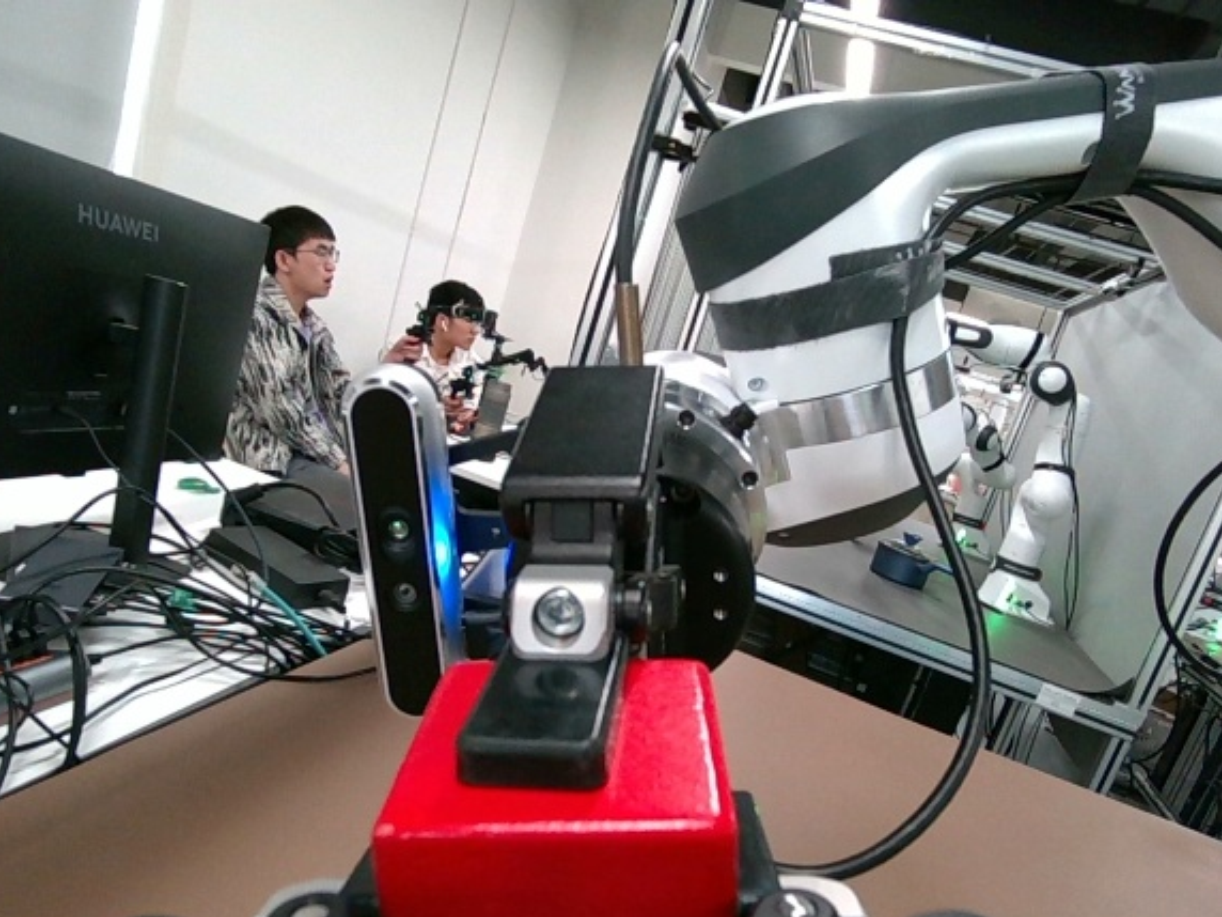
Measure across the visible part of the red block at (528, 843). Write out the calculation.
True span ≈ 4.7 cm
Endpoints: (374, 843), (735, 843)
Apparent span = 735 − 374 = 361 px
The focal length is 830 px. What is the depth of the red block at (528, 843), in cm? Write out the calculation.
Depth = focal length × true span / apparent span = 830 × 4.7 / 361 = 10.8 cm
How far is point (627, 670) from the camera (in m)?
0.144
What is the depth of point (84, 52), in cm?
245.6
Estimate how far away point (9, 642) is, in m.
0.646
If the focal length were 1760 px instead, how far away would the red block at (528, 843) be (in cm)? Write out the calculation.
Depth = focal length × true span / apparent span = 1760 × 4.7 / 361 = 22.9 cm
